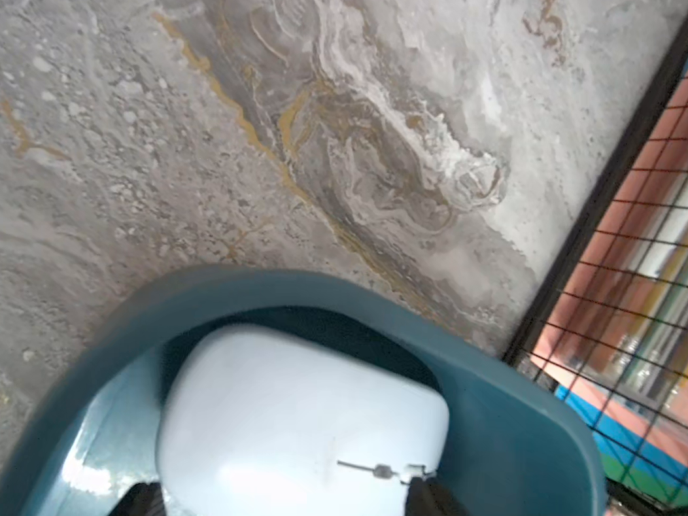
[request] Is the gap between the camera and point (70, 494) smaller than 30 cm?
[reply] yes
[request] Give an estimate of the distance between the white mouse at (300, 443) and point (352, 147).
[reply] 9.2 cm
[request] Checking: how far is point (448, 141) from my camera right now?
[reply] 17.3 cm
